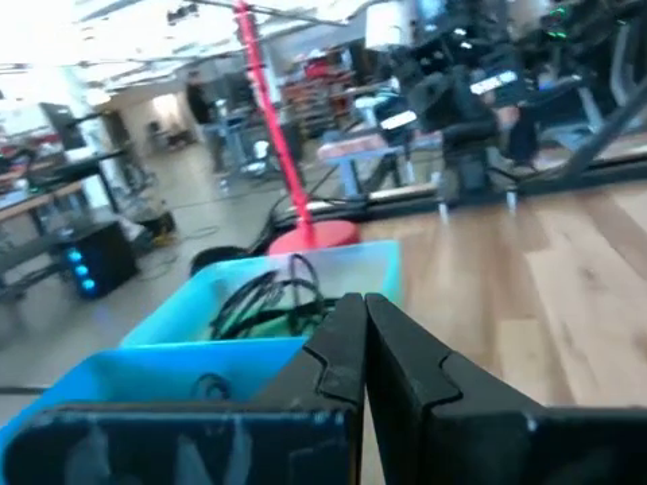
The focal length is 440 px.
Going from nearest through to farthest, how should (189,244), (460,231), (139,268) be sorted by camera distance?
(460,231) → (139,268) → (189,244)

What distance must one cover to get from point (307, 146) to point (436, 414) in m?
5.537

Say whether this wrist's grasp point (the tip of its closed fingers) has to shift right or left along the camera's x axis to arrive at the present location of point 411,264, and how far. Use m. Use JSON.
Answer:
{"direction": "right", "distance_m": 0.107}

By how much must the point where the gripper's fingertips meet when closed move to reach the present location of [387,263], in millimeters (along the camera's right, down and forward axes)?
(62, 4, 390)

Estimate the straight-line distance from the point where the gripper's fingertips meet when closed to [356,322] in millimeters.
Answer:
24

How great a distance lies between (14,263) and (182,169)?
2576mm

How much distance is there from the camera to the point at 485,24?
0.580 meters

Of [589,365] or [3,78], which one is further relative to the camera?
[3,78]

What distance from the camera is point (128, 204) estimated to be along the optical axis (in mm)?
4786

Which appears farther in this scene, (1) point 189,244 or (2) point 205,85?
(2) point 205,85

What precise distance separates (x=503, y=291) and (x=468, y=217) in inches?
9.64

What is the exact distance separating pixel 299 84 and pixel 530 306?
5217 mm

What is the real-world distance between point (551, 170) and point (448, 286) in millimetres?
357

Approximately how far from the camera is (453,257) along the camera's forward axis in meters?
0.566

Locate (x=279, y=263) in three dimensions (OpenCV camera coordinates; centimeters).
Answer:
(-5.4, 2.6, 53.7)

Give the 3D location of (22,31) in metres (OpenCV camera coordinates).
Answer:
(-3.082, -2.158, 4.461)

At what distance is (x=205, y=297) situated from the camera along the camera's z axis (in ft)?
1.806

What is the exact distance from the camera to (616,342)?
1.142 feet

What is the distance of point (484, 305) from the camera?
1.467ft

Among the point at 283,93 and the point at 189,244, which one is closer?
the point at 189,244

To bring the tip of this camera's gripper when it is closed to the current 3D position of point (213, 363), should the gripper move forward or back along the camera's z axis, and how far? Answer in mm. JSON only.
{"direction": "forward", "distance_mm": 263}

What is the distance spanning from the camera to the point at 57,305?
11.895ft

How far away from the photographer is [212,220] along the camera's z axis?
493.8 centimetres

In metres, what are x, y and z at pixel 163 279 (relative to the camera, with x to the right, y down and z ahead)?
(-1.318, 0.307, 3.606)

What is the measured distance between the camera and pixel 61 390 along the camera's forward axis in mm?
379

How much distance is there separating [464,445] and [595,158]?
75.5 centimetres

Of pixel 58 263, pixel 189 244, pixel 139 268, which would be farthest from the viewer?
pixel 189 244
